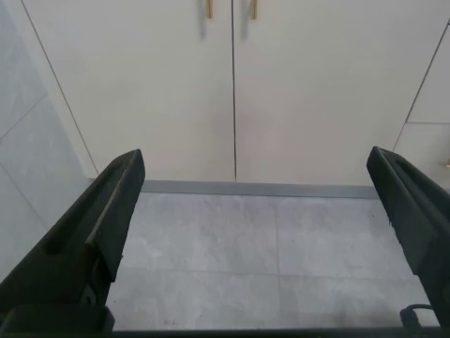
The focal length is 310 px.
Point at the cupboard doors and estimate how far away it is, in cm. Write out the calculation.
Position in the image: (312, 84)
Endpoints: (235, 92), (415, 92)
Size in pixels = 415 − 235 = 180 px
Physical size ≈ 41.2 cm
Depth = focal length × physical size / size in pixels = 310 × 41.2 / 180 = 71.0 cm
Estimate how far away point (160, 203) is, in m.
1.03
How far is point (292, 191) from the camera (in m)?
1.01
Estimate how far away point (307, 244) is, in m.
0.89
